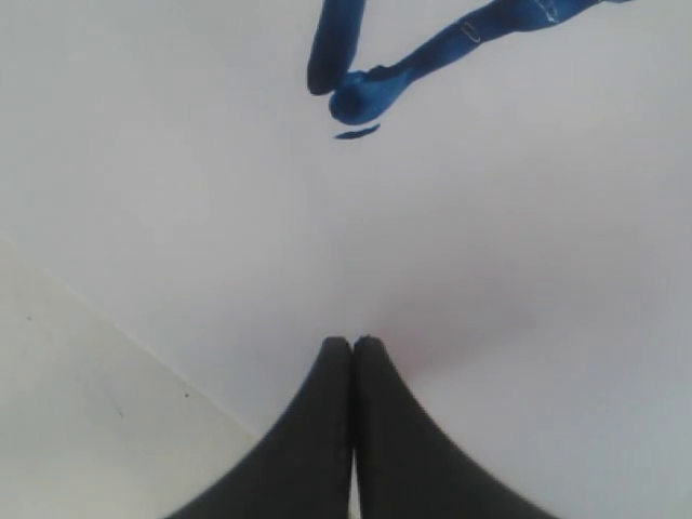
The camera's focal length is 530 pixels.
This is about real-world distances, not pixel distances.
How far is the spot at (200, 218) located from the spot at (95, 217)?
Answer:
approximately 0.022 m
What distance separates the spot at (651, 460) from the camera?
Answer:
approximately 0.156 m
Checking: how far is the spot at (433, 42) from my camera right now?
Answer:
approximately 0.137 m
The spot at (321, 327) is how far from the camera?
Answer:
approximately 0.129 m
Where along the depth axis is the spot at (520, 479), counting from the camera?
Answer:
approximately 0.145 m
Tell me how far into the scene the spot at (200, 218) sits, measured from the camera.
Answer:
approximately 0.121 m
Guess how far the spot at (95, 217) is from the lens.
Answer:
approximately 0.115 m
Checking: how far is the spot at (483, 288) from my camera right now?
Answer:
approximately 0.141 m
